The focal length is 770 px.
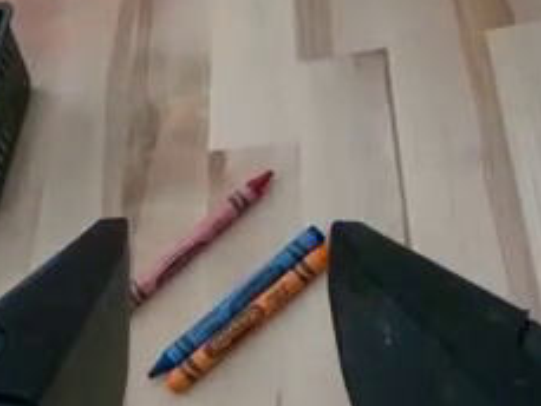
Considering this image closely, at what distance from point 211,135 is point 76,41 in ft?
0.370

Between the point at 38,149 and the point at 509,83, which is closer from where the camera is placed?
the point at 509,83

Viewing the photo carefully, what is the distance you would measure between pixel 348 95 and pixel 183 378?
0.486ft

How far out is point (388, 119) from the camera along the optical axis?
0.352m

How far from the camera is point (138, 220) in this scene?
14.15 inches

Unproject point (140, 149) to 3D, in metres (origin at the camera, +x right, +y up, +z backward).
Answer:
(-0.066, 0.027, -0.378)

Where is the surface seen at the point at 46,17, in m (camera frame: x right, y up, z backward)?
(-0.134, 0.111, -0.437)

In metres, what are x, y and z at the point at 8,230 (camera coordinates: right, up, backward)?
(-0.132, -0.014, -0.375)

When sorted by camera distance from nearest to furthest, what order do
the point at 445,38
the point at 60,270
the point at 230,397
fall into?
1. the point at 60,270
2. the point at 230,397
3. the point at 445,38

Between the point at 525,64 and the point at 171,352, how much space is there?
197 millimetres

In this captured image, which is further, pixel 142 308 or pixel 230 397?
pixel 142 308

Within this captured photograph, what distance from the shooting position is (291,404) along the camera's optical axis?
307mm

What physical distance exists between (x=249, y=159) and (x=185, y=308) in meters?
0.075

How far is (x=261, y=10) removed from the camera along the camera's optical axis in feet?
1.306

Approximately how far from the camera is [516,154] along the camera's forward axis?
330mm

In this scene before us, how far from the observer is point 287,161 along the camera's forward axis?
0.354m

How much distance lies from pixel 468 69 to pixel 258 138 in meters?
0.099

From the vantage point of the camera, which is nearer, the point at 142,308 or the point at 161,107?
the point at 142,308

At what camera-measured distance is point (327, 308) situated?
321 millimetres

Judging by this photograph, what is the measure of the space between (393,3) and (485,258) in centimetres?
13.7

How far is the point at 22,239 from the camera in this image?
1.217 feet

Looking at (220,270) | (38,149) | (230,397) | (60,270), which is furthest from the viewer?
(38,149)

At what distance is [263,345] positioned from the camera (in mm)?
320
